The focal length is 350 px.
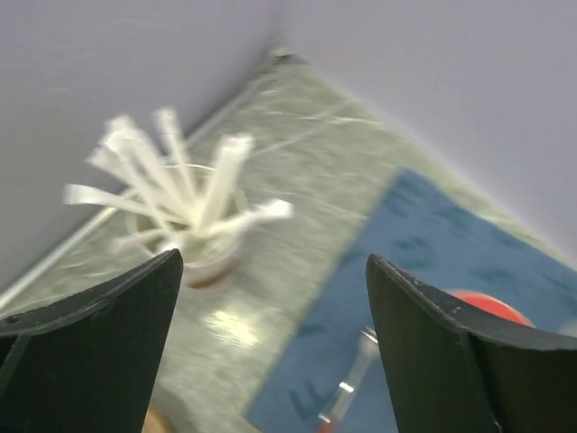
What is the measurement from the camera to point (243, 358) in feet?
1.408

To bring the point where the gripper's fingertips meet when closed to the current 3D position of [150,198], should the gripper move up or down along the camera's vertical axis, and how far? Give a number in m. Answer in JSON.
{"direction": "up", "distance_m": 0.037}

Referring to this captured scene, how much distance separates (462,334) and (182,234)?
29.7 cm

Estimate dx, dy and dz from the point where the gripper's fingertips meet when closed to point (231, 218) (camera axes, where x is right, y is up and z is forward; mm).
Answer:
(-48, 18, 190)

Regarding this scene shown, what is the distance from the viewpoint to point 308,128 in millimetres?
581

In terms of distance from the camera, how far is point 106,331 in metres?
0.089

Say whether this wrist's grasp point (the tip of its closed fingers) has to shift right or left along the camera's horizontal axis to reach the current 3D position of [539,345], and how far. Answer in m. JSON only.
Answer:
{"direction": "right", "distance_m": 0.047}

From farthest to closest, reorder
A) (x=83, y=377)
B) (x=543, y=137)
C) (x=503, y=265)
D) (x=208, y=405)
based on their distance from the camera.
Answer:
(x=503, y=265)
(x=543, y=137)
(x=208, y=405)
(x=83, y=377)

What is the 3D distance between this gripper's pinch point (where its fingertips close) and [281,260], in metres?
0.338

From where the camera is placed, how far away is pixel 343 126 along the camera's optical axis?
1.950 feet

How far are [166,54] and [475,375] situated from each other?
46.1 centimetres

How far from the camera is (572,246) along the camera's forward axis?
1.784ft

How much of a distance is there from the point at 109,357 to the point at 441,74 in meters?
0.532

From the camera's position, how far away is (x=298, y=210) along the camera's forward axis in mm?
519

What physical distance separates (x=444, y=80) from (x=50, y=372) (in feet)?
1.800

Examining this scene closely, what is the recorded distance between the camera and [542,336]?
0.222 ft

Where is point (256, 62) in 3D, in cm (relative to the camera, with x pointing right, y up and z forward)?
(-5.5, 27.7, 62.4)

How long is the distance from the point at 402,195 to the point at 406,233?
63 mm

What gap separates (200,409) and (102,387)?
363 millimetres

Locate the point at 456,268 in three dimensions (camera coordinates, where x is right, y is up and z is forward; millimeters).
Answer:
(249, -73, 517)

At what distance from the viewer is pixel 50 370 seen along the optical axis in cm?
6.9

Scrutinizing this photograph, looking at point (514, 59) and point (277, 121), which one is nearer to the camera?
point (514, 59)

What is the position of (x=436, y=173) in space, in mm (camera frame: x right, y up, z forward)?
(249, 75, 587)

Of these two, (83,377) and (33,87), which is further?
(33,87)

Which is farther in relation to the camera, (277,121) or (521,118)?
(277,121)

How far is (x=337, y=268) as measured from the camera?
0.488 metres

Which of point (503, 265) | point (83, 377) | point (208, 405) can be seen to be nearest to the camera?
point (83, 377)
